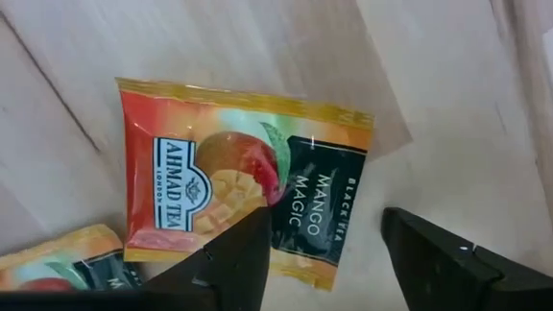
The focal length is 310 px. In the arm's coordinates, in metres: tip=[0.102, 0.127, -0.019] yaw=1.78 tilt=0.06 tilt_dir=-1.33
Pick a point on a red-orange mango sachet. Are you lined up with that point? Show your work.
Red-orange mango sachet: at (244, 207)
Going straight down, the gripper lands at: (335, 223)
Offset right in the image ~ -0.030 m
Offset up in the image ~ 0.008 m
Image right, in the arm's axes = (cos(yaw), sin(yaw)) = (cos(1.78), sin(1.78)) = (-0.208, 0.978)
Image up, in the arm's axes = (-sin(yaw), cos(yaw)) = (-0.978, -0.208)
Move = offset right * image right + offset up * image up = -0.030 * (-0.208, 0.978) + 0.008 * (-0.978, -0.208) = (-0.002, -0.031) m
New position = tip + move = (0.102, 0.127) + (-0.002, -0.031) = (0.100, 0.096) m
Length of the move = sqrt((-0.002)**2 + (-0.031)**2) = 0.031 m
Lined up (within 0.02 m)? 0.031 >= 0.02, so no
